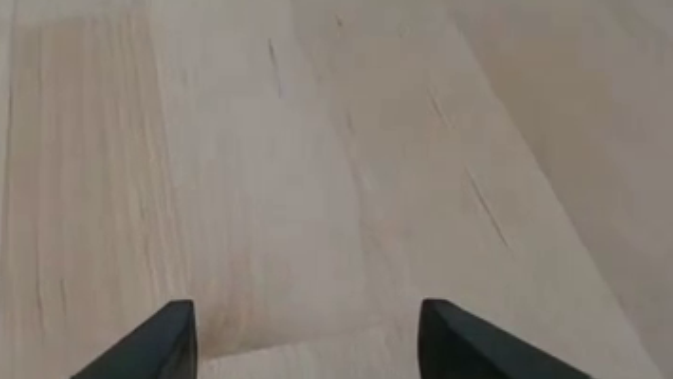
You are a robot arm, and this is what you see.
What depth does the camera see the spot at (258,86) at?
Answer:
The camera is 18.6 cm from the spot at (258,86).
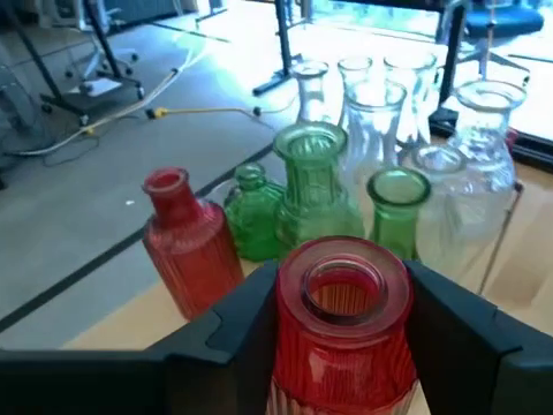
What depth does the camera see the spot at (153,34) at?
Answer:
The camera is 440.3 cm from the spot at (153,34).
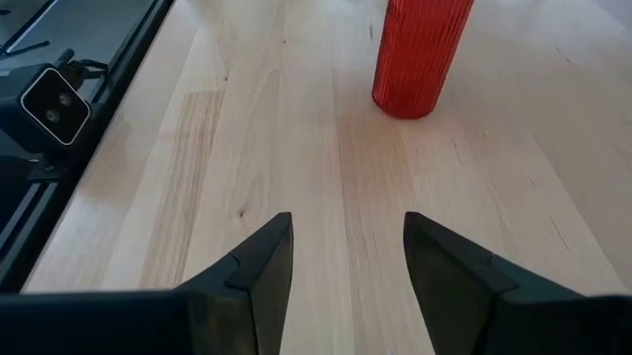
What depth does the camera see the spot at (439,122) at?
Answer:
The camera is 24.7 cm from the spot at (439,122).
